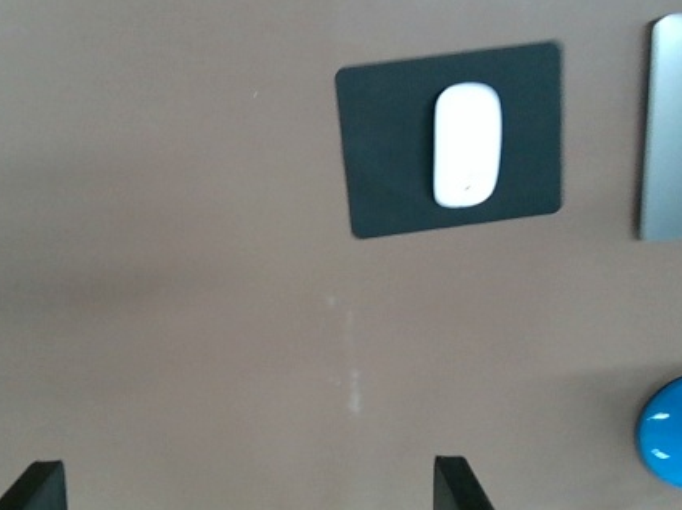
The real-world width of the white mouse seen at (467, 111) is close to 0.063 meters.
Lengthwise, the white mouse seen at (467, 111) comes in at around 0.114 meters.
